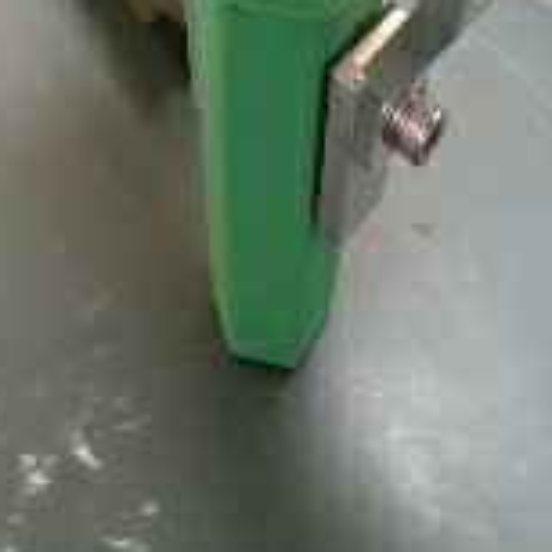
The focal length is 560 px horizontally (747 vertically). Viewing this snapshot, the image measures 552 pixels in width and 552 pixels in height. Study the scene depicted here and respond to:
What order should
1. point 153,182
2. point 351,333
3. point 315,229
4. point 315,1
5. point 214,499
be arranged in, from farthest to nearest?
point 153,182 → point 351,333 → point 214,499 → point 315,229 → point 315,1

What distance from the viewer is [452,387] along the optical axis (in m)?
0.18

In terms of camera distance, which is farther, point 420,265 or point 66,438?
point 420,265

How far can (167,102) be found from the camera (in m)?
0.23

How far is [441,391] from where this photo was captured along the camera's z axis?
184 millimetres

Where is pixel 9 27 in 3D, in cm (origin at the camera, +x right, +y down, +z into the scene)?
(-11.8, -8.3, 24.1)

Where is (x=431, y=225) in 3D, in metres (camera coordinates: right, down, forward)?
(0.057, -0.014, 0.209)

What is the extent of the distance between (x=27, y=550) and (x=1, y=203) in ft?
0.32

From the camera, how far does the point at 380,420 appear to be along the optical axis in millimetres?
179

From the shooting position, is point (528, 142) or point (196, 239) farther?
point (528, 142)

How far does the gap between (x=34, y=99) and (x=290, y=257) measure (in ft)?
0.45

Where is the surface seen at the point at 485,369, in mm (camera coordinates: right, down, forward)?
(68, 23, 187)

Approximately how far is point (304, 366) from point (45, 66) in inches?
5.78

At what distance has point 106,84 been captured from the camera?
0.753 feet

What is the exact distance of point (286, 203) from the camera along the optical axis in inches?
5.48

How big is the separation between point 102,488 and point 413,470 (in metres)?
0.09

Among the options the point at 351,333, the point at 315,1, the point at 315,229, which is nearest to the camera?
the point at 315,1

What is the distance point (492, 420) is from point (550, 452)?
0.71 inches

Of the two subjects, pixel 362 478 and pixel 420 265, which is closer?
pixel 362 478

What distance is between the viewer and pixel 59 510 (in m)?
0.16

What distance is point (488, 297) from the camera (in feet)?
0.65

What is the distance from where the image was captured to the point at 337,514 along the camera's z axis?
0.550 ft

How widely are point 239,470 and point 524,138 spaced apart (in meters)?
0.15
